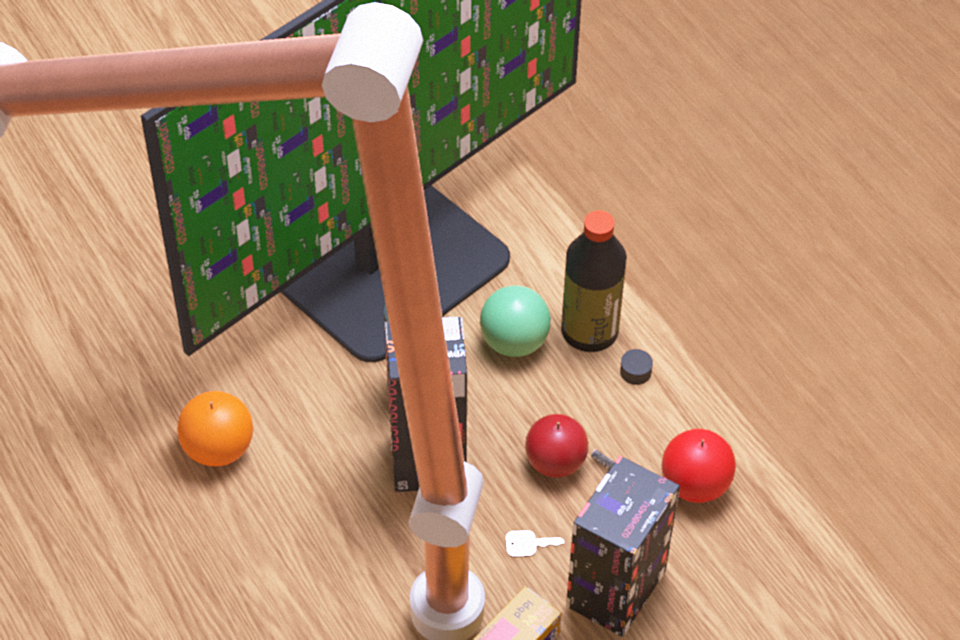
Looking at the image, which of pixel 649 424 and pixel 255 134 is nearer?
pixel 255 134

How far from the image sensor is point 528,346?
6.689 ft

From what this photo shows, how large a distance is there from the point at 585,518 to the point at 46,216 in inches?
30.22

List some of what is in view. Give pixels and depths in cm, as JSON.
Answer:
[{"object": "ball", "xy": [515, 321], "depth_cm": 202.4}, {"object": "bottle", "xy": [593, 285], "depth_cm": 199.4}]

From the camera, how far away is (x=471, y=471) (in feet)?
5.677

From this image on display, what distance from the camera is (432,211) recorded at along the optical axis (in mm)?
2188

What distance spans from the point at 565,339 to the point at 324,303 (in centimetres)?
26.0

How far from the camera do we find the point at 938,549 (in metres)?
2.842

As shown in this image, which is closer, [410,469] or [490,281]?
[410,469]

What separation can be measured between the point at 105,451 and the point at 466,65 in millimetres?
535

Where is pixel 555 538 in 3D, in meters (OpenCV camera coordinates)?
(0.074, 0.215, 1.940)

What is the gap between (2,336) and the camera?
2.089m

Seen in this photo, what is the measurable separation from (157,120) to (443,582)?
49.0cm

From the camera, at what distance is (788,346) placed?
120.61 inches

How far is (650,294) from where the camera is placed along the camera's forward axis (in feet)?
10.249

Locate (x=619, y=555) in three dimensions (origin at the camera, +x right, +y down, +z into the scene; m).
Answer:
(0.125, 0.211, 1.771)

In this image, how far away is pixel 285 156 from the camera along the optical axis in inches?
73.41

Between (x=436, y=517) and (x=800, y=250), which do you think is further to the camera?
(x=800, y=250)
